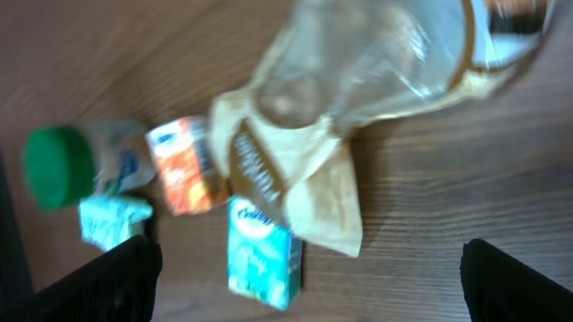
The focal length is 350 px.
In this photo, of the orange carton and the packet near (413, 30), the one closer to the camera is the packet.
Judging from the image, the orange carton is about seven centimetres long.
